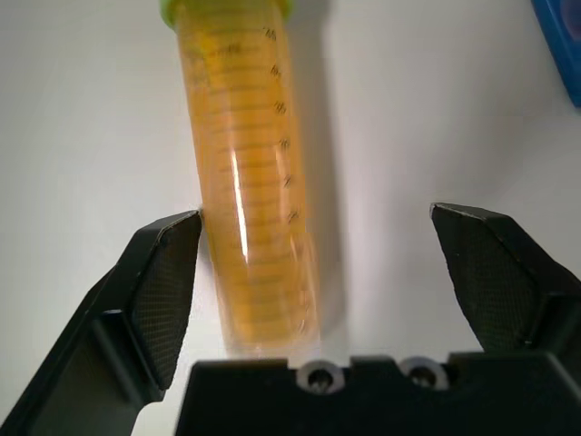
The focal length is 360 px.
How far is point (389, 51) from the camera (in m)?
0.11
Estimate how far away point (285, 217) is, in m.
0.10
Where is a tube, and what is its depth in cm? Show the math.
Pixel: (253, 192)
Endpoints: (199, 177), (302, 166)
Apparent size = sqrt((302 - 199)**2 + (177 - 166)**2) = 104 px
Physical size ~ 2.9 cm
Depth = focal length * physical size / apparent size = 360 * 2.9 / 104 = 10.0 cm
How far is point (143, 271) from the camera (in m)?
0.07
